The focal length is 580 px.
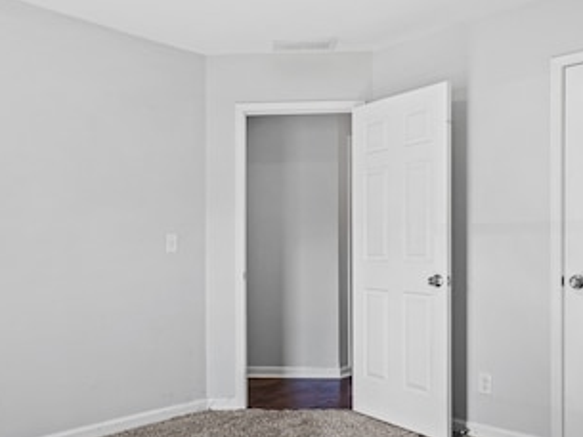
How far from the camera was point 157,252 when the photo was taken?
3.66 m

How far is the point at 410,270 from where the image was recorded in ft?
11.6

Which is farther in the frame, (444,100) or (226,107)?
(226,107)

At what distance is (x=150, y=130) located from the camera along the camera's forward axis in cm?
367

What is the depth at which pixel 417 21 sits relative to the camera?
3.58m

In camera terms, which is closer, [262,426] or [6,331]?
[6,331]

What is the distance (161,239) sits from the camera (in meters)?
3.69

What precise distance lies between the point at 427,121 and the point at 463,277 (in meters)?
0.96

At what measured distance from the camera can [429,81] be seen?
12.2ft

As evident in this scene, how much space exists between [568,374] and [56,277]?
9.27 feet

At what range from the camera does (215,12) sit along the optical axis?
10.9 feet

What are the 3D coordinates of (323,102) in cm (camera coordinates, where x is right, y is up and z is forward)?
(21, 78, 401)

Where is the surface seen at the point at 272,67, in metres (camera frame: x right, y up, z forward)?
(-0.14, 1.01, 4.01)

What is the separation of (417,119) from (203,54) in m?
1.51

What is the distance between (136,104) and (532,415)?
116 inches

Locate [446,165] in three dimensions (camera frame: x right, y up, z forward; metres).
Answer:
(0.87, 0.29, 3.37)

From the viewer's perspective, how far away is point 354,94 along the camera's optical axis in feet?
13.2

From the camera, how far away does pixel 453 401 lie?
3.54 metres

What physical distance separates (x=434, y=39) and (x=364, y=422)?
243cm

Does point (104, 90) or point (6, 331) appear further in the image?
point (104, 90)

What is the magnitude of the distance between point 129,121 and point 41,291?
1.17 meters
